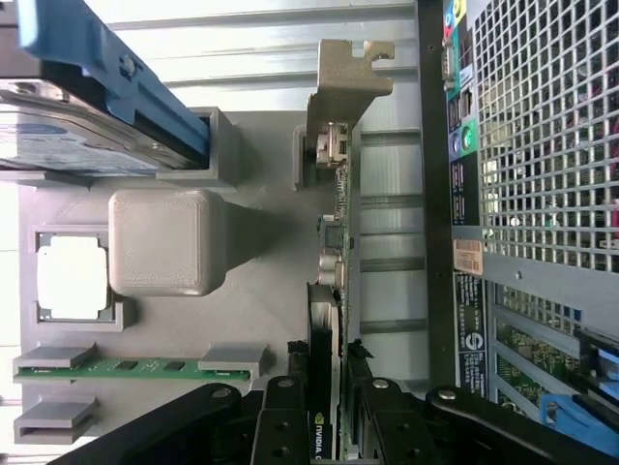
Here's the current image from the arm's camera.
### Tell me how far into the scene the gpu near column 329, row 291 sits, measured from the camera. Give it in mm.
The depth is 151 mm.

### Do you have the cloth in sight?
no

